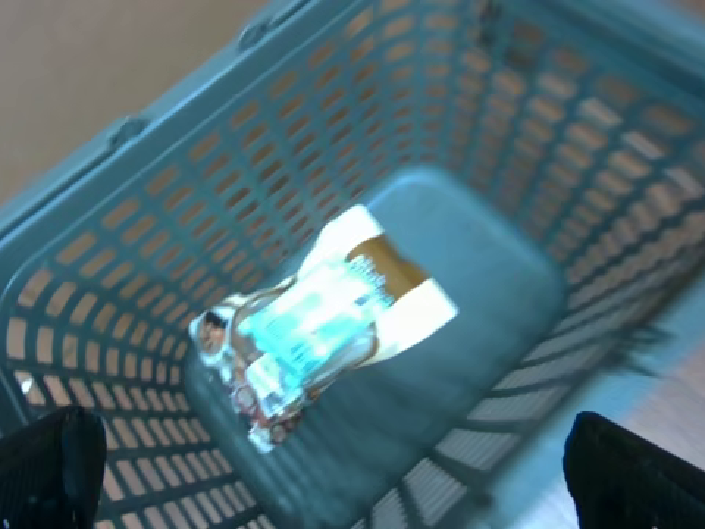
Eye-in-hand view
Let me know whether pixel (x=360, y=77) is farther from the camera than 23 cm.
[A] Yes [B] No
[A] Yes
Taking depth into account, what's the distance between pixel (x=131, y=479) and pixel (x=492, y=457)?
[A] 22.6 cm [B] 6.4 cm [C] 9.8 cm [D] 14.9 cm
[A] 22.6 cm
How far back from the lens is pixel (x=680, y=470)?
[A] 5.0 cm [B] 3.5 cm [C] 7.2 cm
[C] 7.2 cm
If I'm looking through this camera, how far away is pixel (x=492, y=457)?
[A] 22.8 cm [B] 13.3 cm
[A] 22.8 cm
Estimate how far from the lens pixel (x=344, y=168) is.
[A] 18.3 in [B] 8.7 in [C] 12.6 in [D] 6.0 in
[A] 18.3 in
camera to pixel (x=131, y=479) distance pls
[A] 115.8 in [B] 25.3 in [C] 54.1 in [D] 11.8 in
[D] 11.8 in
